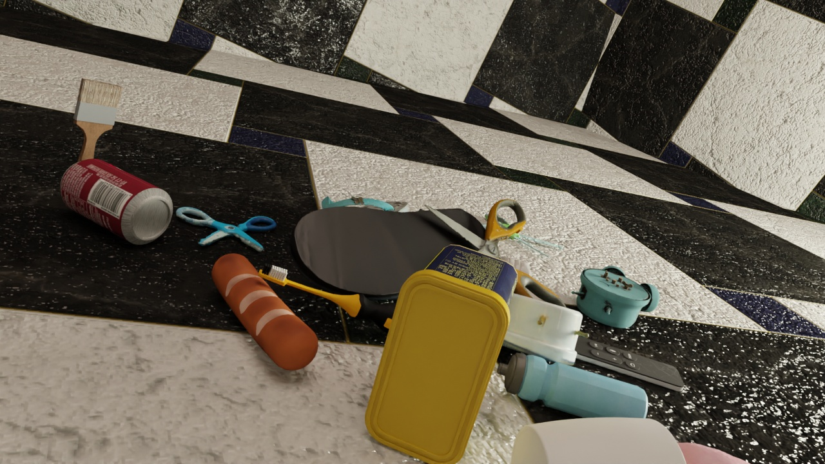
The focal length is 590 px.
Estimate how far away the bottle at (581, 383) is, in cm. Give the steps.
Edges: (497, 368), (647, 413)
True size across the line of sight ≈ 13.9 cm
Apparent size = √((647 − 497)² + (413 − 368)²) = 157 px
Depth = focal length × true size ÷ apparent size = 590 × 13.9 ÷ 157 = 52.2 cm
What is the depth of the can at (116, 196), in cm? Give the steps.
Edges: (63, 174), (168, 227)
True size across the line of sight ≈ 12.6 cm
Apparent size = √((168 − 63)² + (227 − 174)²) = 118 px
Depth = focal length × true size ÷ apparent size = 590 × 12.6 ÷ 118 = 63.0 cm
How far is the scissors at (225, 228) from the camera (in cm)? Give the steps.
Edges: (175, 213), (276, 225)
True size across the line of sight ≈ 12.3 cm
Apparent size = √((276 − 175)² + (225 − 213)²) = 102 px
Depth = focal length × true size ÷ apparent size = 590 × 12.3 ÷ 102 = 71.1 cm
